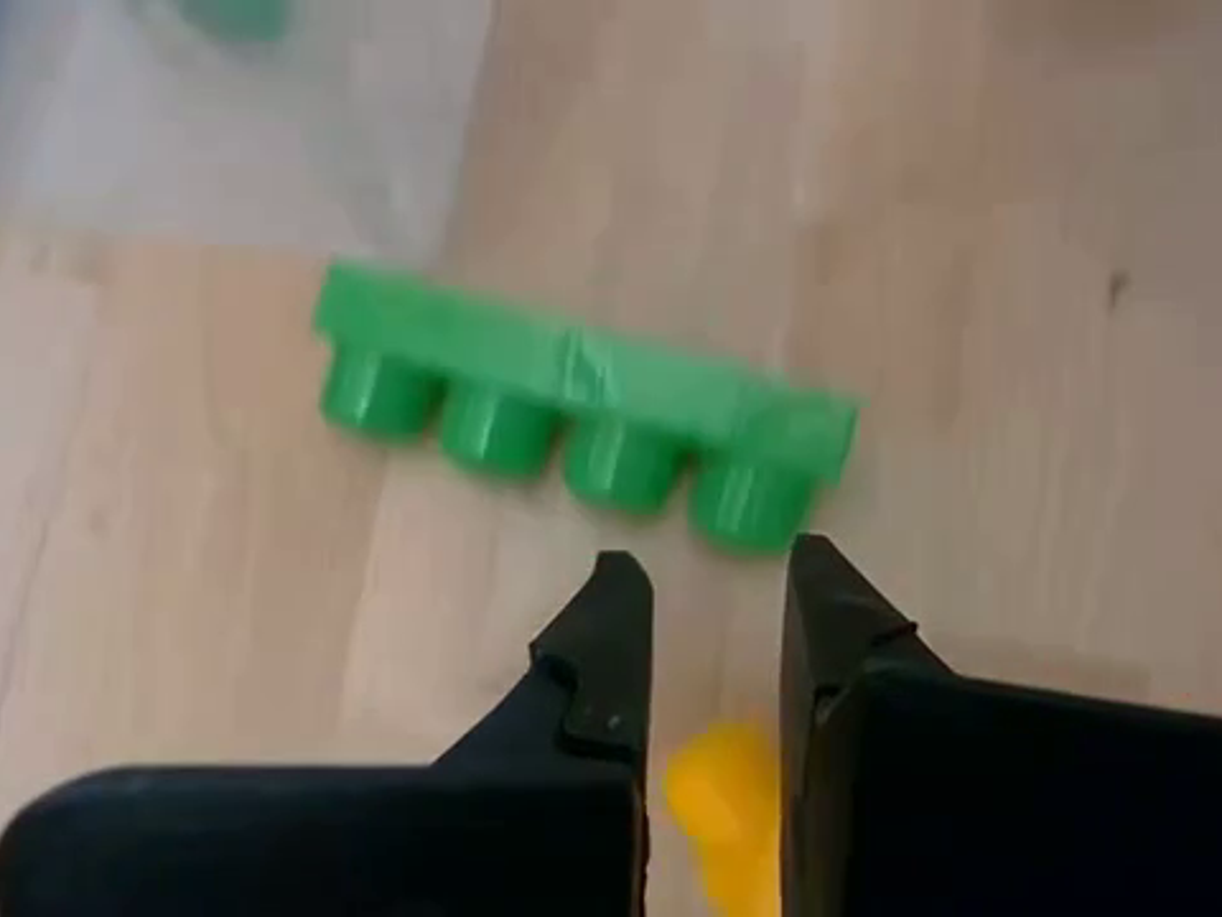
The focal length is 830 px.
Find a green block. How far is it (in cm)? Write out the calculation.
Position in the image: (660, 411)
Endpoints: (321, 332), (833, 485)
Size in pixels = √((833 − 321)² + (485 − 332)²) = 534 px
True size ≈ 12.4 cm
Depth = focal length × true size ÷ size in pixels = 830 × 12.4 ÷ 534 = 19.3 cm
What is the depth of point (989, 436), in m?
0.201
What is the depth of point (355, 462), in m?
0.222
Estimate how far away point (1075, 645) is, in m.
0.191
